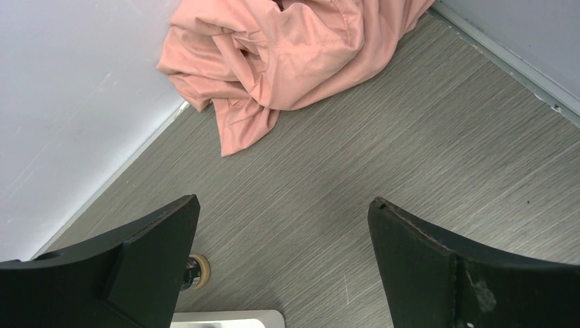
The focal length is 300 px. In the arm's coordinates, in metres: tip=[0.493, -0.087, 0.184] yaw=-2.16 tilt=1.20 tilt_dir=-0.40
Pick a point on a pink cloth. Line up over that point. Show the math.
Pink cloth: pixel (258, 59)
Going straight down, the gripper lands at: (355, 226)
Gap right in the image ≈ -0.080 m
Gap up in the image ≈ 0.180 m
Image right, in the arm's axes = (cos(yaw), sin(yaw)) = (cos(-2.16), sin(-2.16)) = (-0.556, -0.831)
Image up, in the arm's axes = (-sin(yaw), cos(yaw)) = (0.831, -0.556)
Move = gap right × image right + gap up × image up = -0.080 × (-0.556, -0.831) + 0.180 × (0.831, -0.556) = (0.194, -0.034) m
Goal = tip + move = (0.493, -0.087) + (0.194, -0.034) = (0.687, -0.121) m
Length of the move = √(0.194² + (-0.034)²) = 0.197 m
Lined up before the move (within 0.02 m)? 0.197 ≥ 0.02, so no
